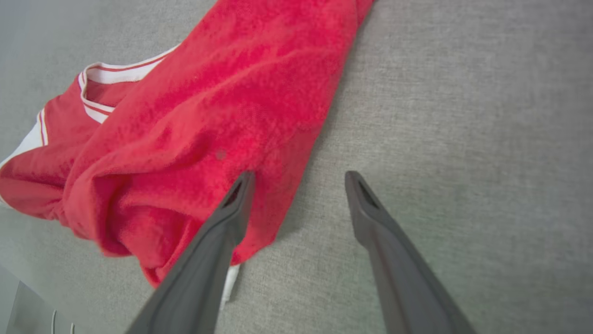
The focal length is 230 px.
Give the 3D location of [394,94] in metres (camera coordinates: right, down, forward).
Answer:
(0.058, -0.040, 0.130)

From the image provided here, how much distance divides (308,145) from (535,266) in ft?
0.41

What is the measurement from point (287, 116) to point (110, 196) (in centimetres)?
11.6

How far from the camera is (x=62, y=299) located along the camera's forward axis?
208 millimetres

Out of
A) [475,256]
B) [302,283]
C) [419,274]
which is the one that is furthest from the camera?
[302,283]

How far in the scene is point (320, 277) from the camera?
5.03 inches

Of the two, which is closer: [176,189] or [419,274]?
[419,274]

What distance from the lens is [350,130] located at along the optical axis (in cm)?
13.4

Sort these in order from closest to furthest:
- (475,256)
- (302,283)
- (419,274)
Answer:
(419,274) < (475,256) < (302,283)

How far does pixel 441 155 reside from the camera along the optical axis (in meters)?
0.12

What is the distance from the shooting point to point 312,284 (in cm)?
12.9

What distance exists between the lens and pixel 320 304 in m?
0.13

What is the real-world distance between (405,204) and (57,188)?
0.28 metres

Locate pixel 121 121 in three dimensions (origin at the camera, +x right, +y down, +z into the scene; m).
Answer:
(-0.114, -0.028, 0.146)

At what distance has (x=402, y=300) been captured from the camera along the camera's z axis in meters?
0.06

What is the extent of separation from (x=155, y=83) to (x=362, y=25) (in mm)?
140

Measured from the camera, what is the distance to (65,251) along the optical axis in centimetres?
20.8

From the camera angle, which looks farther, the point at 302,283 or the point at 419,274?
the point at 302,283

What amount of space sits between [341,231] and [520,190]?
0.09 metres

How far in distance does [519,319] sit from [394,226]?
92 mm

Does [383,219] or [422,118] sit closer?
[383,219]

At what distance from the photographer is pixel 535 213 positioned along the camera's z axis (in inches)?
4.02

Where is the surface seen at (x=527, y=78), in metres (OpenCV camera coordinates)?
(0.122, -0.045, 0.112)
